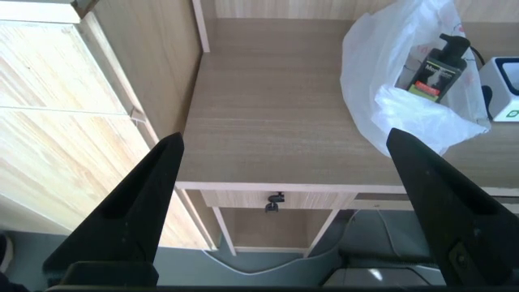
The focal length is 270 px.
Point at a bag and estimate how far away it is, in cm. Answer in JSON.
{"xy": [392, 37], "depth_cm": 39.9}
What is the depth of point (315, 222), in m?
0.820
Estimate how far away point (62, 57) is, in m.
0.283
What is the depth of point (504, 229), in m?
0.074
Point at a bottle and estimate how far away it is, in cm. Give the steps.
Location: (443, 65)
Edge pixels: (425, 57), (457, 78)
Apparent span = sqrt((457 - 425)^2 + (78 - 57)^2) = 38 px
Physical span: about 6.2 cm
Depth = focal length * physical span / apparent span = 270 * 6.2 / 38 = 44.1 cm
